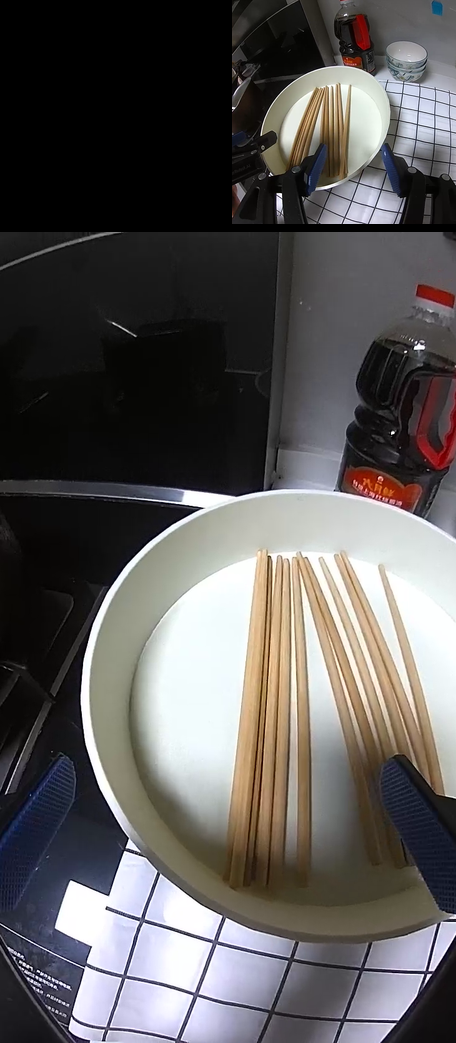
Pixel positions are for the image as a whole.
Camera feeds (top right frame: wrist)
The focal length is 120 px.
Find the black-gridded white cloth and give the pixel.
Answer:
(441, 132)

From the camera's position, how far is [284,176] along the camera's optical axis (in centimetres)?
7.0

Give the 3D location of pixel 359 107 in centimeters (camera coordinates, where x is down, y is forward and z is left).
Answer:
(-1.1, 27.8, -3.7)

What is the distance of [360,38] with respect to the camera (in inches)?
10.20

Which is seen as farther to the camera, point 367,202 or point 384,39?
point 384,39

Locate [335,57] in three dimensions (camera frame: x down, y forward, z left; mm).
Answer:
(-216, 445, 37)

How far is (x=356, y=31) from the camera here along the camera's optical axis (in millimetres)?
251

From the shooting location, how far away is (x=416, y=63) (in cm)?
23.4

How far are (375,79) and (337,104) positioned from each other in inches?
4.32

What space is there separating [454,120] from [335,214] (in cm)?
35.5

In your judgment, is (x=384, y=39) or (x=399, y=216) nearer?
(x=399, y=216)

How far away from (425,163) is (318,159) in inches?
8.55

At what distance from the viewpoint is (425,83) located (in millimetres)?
307

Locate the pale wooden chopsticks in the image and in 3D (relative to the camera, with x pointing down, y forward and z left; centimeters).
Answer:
(332, 126), at (3.1, 26.3, 2.6)

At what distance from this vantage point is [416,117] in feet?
0.82

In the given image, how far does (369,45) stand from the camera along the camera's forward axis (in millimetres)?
281

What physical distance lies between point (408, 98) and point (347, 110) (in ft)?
0.53

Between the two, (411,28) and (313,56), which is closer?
(411,28)

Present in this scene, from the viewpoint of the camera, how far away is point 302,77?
1.049 ft
